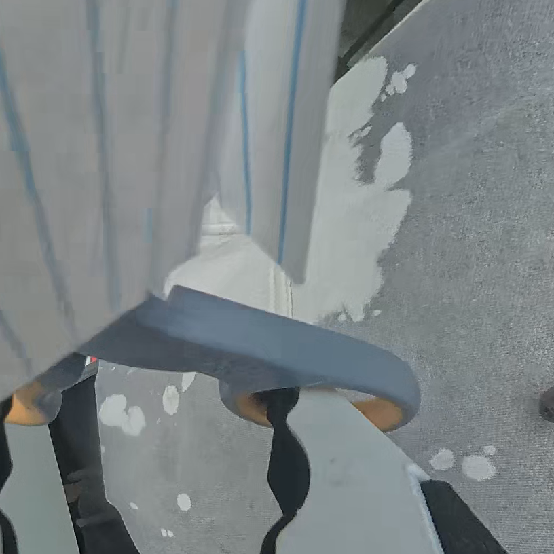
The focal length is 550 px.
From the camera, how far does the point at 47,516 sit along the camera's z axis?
1.436ft

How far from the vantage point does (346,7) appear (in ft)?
9.156

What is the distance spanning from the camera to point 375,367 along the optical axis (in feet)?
0.387

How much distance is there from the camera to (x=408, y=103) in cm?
26.2

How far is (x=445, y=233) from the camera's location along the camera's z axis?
0.757 feet
